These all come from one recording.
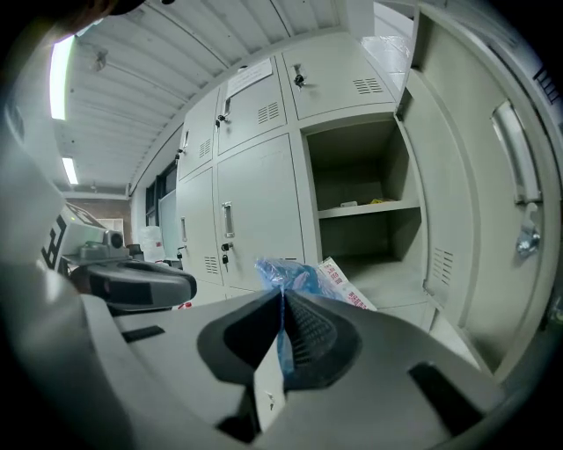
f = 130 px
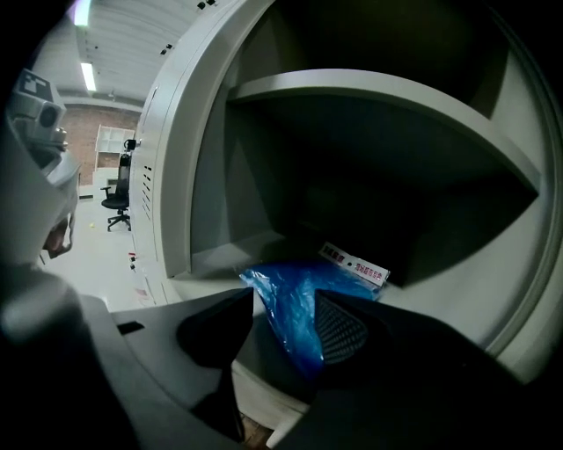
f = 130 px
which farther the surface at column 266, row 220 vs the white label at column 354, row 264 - the surface at column 266, row 220
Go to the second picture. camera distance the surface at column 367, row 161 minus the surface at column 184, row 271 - 9 centimetres
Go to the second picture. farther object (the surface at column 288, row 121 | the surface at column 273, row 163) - the surface at column 273, row 163
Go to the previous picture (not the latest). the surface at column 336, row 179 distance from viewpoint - 65 centimetres
